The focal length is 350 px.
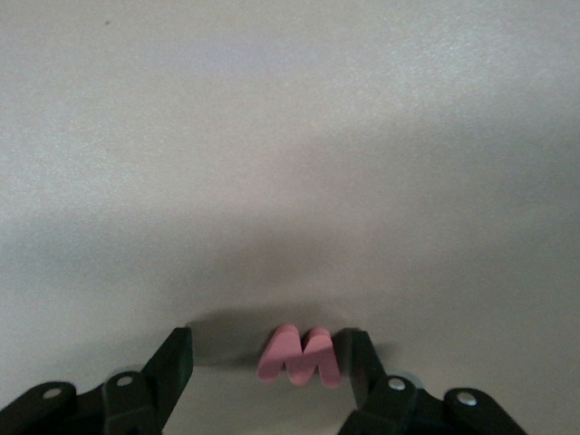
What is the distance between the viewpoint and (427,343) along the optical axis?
0.153 metres

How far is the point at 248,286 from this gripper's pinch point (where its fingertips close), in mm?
39

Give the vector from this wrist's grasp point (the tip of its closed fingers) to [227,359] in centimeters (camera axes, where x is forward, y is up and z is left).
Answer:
(-1.0, 0.1, 1.9)

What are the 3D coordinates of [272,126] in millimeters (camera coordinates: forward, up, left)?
(137, 37, 8)

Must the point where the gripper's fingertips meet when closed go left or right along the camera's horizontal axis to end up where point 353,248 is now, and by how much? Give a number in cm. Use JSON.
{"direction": "right", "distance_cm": 3.6}

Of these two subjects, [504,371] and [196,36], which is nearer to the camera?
[196,36]

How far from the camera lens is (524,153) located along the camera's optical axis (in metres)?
0.138

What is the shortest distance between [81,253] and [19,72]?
74 millimetres

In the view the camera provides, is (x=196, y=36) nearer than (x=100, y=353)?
Yes

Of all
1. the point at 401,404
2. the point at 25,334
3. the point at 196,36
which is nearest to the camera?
the point at 401,404

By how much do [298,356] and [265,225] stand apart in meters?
0.056

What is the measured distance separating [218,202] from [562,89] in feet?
0.461

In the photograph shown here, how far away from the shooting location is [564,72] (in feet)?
0.436

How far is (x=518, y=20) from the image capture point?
0.426 feet

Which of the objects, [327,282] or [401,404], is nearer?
[401,404]

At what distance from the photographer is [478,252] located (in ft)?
0.477

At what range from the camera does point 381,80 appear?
134mm

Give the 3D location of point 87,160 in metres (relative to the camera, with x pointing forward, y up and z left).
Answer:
(0.140, 0.024, 0.082)

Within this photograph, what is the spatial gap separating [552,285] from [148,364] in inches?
6.48

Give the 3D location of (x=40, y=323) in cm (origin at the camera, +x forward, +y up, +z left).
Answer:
(15.2, -4.4, 11.0)

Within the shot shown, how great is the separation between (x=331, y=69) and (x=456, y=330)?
121mm

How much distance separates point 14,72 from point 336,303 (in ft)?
0.512

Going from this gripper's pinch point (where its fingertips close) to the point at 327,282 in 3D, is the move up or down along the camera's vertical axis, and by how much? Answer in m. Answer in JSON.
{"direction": "up", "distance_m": 0.037}

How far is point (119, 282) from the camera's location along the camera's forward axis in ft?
0.488

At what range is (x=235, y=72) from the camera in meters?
0.133

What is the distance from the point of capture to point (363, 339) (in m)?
0.144

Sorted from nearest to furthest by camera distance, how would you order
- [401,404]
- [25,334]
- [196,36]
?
[401,404] < [196,36] < [25,334]
